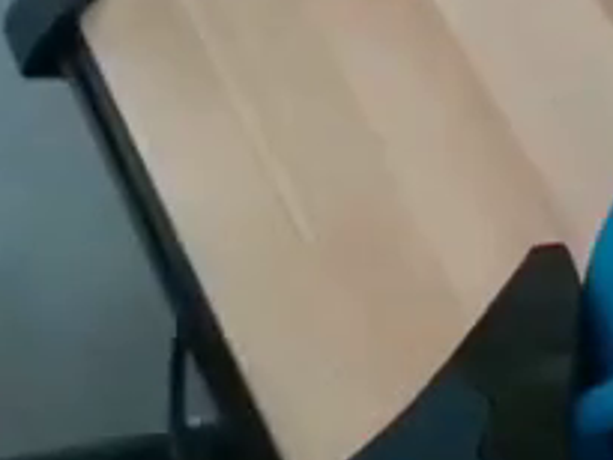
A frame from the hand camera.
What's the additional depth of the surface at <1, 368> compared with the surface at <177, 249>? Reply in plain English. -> It's 68.2 inches deeper.
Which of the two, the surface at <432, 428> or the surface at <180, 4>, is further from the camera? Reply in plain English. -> Probably the surface at <180, 4>.
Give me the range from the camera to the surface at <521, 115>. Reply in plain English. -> About 11.2 inches from the camera.
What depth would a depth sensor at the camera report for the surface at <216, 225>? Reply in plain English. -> Depth: 15.1 inches.
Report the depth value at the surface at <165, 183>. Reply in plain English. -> Looks like 15.8 inches.
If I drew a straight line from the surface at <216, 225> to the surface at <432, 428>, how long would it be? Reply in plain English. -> I'd say 12.6 inches.
